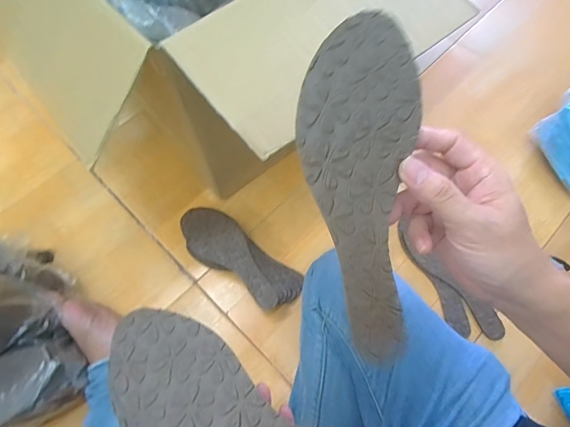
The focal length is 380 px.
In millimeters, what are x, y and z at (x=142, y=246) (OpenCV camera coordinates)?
(-267, 62, 718)

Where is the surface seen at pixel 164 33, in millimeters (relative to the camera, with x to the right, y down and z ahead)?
(-186, -278, 592)

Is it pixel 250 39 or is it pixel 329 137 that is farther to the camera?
pixel 250 39

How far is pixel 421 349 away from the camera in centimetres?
46.9

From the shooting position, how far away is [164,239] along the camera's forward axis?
2.364 feet

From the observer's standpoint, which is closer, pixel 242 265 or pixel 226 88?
pixel 226 88

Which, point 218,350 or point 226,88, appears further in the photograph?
point 226,88

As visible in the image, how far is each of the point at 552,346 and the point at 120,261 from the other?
26.17 inches

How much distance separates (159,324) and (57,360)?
0.322 metres

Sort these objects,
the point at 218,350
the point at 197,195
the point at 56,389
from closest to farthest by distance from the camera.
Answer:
the point at 218,350 → the point at 56,389 → the point at 197,195

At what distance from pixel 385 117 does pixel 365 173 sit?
0.038 meters

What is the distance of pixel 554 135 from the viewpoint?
2.274 feet

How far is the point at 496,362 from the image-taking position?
1.592 ft

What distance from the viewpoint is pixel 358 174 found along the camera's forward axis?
0.248 m

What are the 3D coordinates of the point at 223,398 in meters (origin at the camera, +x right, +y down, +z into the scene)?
(-0.043, 0.130, 0.270)

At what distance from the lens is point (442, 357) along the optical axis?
18.39 inches

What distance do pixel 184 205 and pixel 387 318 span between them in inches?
22.82

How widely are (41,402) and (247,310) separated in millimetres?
308

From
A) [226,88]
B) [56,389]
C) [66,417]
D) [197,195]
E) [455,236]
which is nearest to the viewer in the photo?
[455,236]

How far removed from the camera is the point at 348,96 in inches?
9.79

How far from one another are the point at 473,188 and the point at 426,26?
0.330 m

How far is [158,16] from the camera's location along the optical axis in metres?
0.587

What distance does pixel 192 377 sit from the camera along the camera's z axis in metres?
0.276
